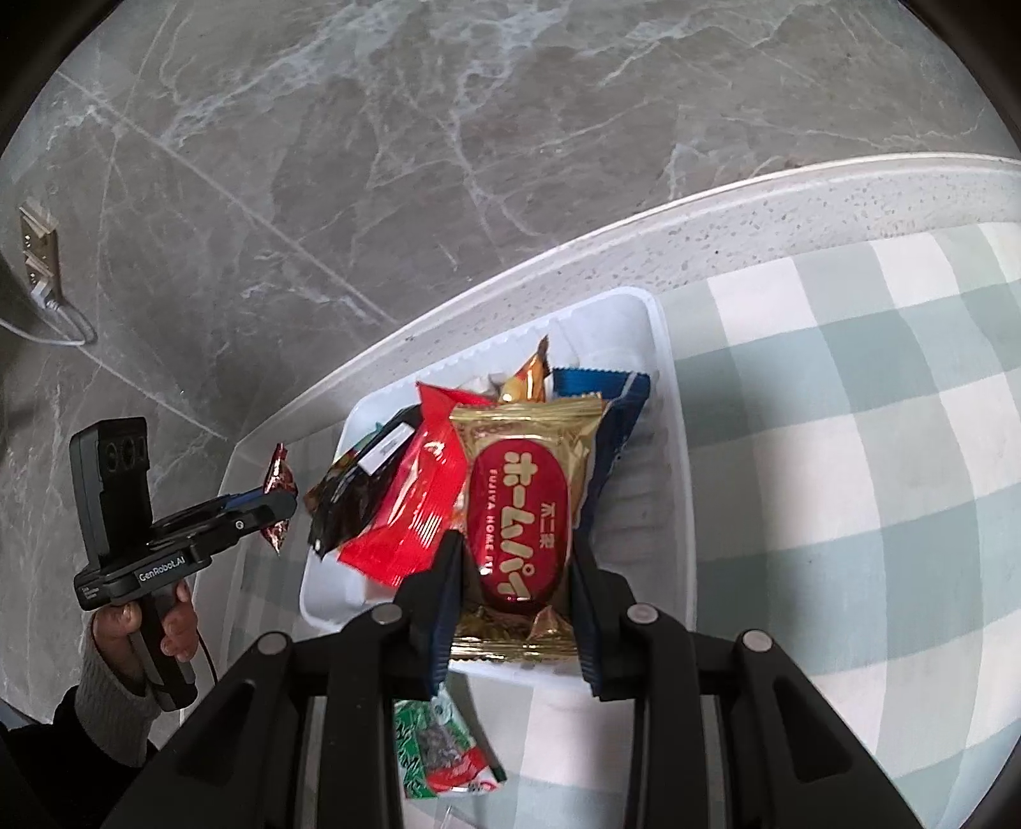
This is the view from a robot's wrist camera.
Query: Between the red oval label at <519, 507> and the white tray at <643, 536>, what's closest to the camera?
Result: red oval label
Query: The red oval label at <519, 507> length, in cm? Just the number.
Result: 4.6
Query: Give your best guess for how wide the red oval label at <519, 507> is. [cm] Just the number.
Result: 2.7
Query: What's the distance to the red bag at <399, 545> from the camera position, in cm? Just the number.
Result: 18.3
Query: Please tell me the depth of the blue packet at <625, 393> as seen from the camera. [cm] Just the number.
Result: 17.7
